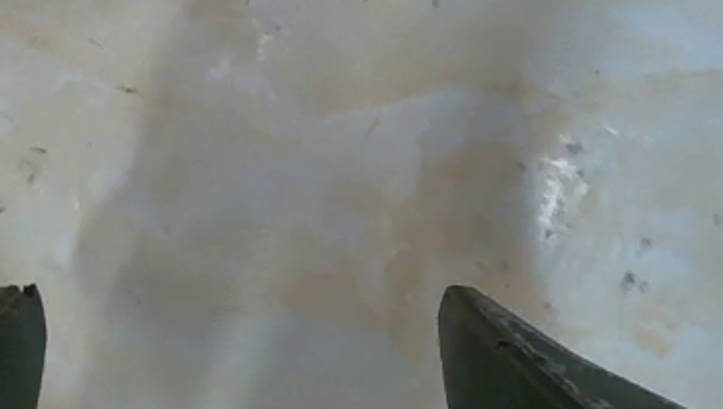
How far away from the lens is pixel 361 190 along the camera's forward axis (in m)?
0.162

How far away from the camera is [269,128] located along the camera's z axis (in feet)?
0.523

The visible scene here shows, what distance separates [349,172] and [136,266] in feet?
0.149

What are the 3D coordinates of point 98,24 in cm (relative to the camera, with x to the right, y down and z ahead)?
(-4.9, -3.3, 15.6)

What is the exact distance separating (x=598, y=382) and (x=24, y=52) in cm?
11.6

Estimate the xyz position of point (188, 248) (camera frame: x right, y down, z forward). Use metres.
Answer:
(-0.034, 0.008, 0.164)

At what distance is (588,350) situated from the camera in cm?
16.7

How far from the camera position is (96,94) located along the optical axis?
0.519ft

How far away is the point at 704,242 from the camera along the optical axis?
0.163 meters

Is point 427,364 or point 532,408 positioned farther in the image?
point 427,364

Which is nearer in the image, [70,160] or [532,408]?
[532,408]

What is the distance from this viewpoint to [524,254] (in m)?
0.164

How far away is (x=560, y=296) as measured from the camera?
16.5 centimetres

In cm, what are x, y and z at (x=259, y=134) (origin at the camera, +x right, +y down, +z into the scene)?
(-1.9, -1.3, 15.9)

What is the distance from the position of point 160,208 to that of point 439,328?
5.7 cm

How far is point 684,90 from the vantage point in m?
0.158

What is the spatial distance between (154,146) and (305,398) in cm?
5.7

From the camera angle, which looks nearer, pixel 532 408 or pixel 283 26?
pixel 532 408

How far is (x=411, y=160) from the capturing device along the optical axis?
16.0cm

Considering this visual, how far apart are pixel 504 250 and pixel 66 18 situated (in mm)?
92

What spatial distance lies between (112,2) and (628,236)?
10.4 cm
